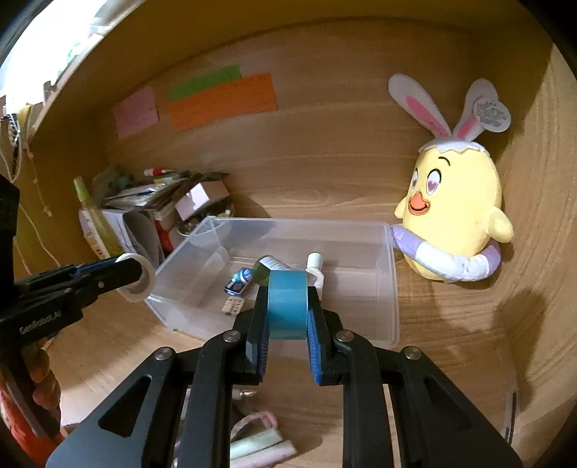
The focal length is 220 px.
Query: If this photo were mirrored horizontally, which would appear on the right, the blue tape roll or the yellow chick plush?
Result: the blue tape roll
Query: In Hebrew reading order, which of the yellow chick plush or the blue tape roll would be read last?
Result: the blue tape roll
